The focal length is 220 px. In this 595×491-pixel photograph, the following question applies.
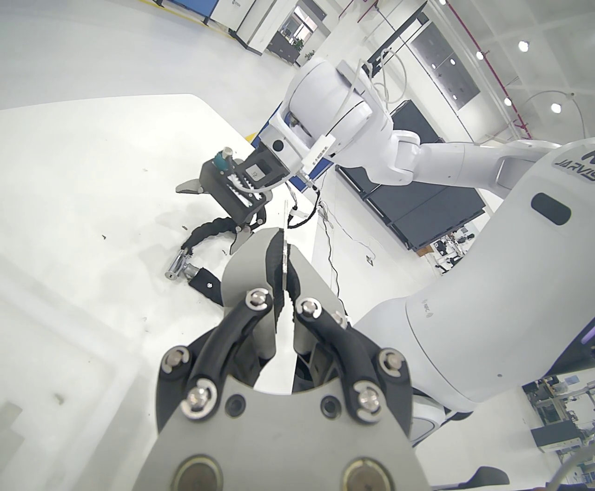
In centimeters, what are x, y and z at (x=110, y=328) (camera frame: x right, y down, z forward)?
(-19.1, 8.7, 23.5)

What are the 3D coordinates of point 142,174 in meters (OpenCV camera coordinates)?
(-0.255, -0.134, 0.390)

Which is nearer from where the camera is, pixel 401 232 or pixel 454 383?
pixel 454 383

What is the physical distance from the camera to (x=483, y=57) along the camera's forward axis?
4344mm

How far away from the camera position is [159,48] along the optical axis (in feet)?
7.000

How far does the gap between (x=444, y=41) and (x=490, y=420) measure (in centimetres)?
696.4

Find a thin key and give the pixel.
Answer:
[285,254]

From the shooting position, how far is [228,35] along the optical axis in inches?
180.35

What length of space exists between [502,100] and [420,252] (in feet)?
13.448

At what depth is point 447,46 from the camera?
14.567 feet

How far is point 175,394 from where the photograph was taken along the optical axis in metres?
0.063

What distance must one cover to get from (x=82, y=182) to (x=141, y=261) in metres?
0.145

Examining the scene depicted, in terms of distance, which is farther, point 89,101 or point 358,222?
point 358,222

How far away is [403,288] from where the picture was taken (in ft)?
10.059

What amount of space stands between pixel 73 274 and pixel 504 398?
485.8 cm

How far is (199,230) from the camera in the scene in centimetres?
37.8

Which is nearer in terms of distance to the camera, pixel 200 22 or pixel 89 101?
pixel 89 101

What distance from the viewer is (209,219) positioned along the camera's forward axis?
442mm
